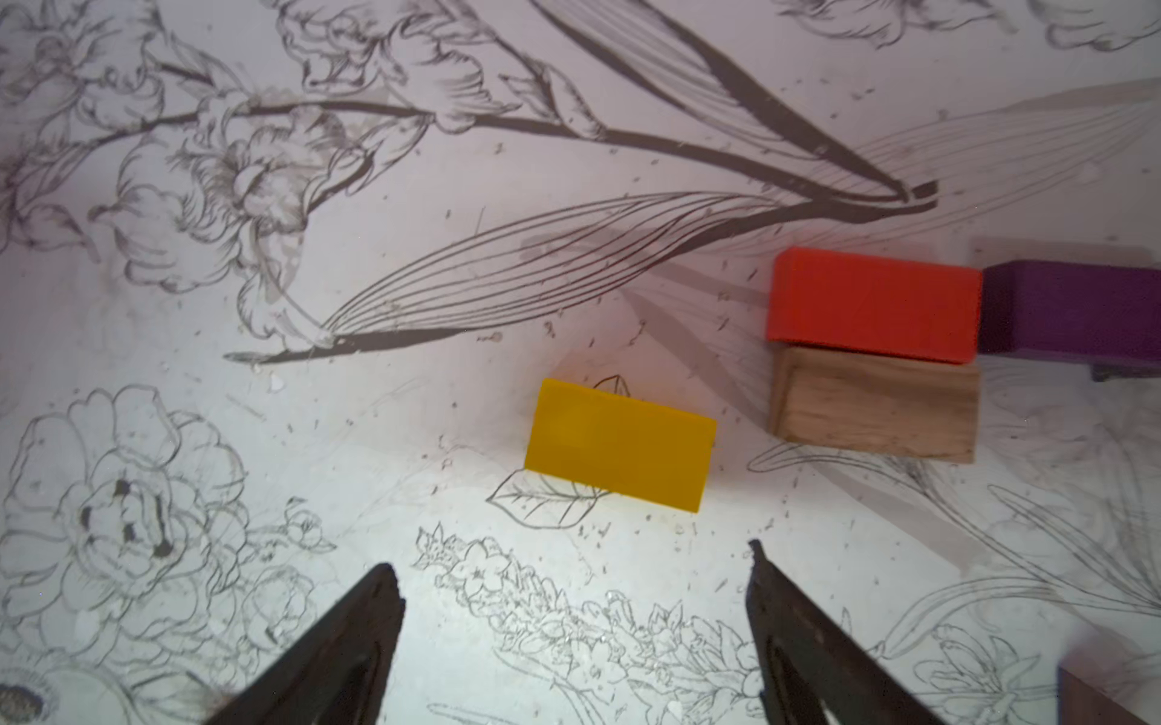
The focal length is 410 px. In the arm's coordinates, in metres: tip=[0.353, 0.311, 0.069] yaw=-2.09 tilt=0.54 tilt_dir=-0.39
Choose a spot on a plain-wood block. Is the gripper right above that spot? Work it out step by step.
Plain-wood block: at (875, 405)
Where the gripper would land: (585, 512)
Gap right in the image ≈ 0.095 m
Gap up in the image ≈ 0.039 m
Image right, in the arm's axes = (cos(yaw), sin(yaw)) = (cos(-2.09), sin(-2.09)) = (-0.496, -0.868)
Image up, in the arm's axes = (-sin(yaw), cos(yaw)) = (0.868, -0.496)
Move = gap right × image right + gap up × image up = 0.095 × (-0.496, -0.868) + 0.039 × (0.868, -0.496) = (-0.013, -0.102) m
Goal = tip + move = (0.353, 0.311) + (-0.013, -0.102) = (0.340, 0.209) m
Length of the move = √((-0.013)² + (-0.102)²) = 0.103 m
Lined up (within 0.02 m)? 0.103 ≥ 0.02, so no
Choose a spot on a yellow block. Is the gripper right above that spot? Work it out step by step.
Yellow block: at (620, 444)
Where the gripper would land: (585, 512)
Gap right in the image ≈ 0.012 m
Gap up in the image ≈ 0.026 m
Image right, in the arm's axes = (cos(yaw), sin(yaw)) = (cos(-2.09), sin(-2.09)) = (-0.496, -0.868)
Image up, in the arm's axes = (-sin(yaw), cos(yaw)) = (0.868, -0.496)
Move = gap right × image right + gap up × image up = 0.012 × (-0.496, -0.868) + 0.026 × (0.868, -0.496) = (0.017, -0.023) m
Goal = tip + move = (0.353, 0.311) + (0.017, -0.023) = (0.370, 0.288) m
Length of the move = √(0.017² + (-0.023)²) = 0.029 m
Lined up (within 0.02 m)? 0.029 ≥ 0.02, so no
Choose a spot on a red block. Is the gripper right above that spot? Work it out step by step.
Red block: at (872, 304)
Where the gripper would land: (585, 512)
Gap right in the image ≈ 0.095 m
Gap up in the image ≈ 0.070 m
Image right, in the arm's axes = (cos(yaw), sin(yaw)) = (cos(-2.09), sin(-2.09)) = (-0.496, -0.868)
Image up, in the arm's axes = (-sin(yaw), cos(yaw)) = (0.868, -0.496)
Move = gap right × image right + gap up × image up = 0.095 × (-0.496, -0.868) + 0.070 × (0.868, -0.496) = (0.014, -0.117) m
Goal = tip + move = (0.353, 0.311) + (0.014, -0.117) = (0.367, 0.194) m
Length of the move = √(0.014² + (-0.117)²) = 0.118 m
Lined up (within 0.02 m)? 0.118 ≥ 0.02, so no
